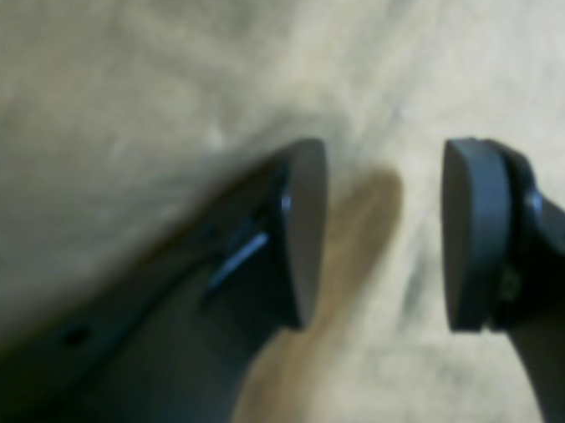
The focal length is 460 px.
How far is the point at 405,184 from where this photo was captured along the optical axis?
0.134 m

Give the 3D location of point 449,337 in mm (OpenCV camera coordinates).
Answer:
(61, 47, 159)

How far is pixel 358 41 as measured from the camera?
115 mm

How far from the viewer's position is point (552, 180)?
0.514ft

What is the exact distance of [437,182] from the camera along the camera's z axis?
5.40 inches

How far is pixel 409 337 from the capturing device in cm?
15.2

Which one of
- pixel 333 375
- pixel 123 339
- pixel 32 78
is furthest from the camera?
pixel 333 375

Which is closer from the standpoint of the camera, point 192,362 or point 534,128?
point 192,362

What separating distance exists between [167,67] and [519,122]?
111 mm

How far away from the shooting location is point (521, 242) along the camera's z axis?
0.257 feet

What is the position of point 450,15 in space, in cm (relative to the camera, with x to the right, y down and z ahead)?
(4.8, -5.6, 12.1)

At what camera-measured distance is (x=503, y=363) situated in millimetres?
175

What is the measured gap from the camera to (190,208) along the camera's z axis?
0.115 m

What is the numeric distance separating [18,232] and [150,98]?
0.037m

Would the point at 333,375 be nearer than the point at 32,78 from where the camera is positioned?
No

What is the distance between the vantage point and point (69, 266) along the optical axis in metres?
0.111

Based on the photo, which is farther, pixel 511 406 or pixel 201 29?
pixel 511 406

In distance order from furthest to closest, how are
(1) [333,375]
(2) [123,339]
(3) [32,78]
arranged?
(1) [333,375], (3) [32,78], (2) [123,339]

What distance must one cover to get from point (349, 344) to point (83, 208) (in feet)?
0.274

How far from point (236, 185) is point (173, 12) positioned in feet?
0.133

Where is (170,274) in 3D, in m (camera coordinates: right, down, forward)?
(-0.017, 0.010, 0.078)

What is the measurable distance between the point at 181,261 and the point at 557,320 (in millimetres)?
66

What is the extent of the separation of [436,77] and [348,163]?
0.037m
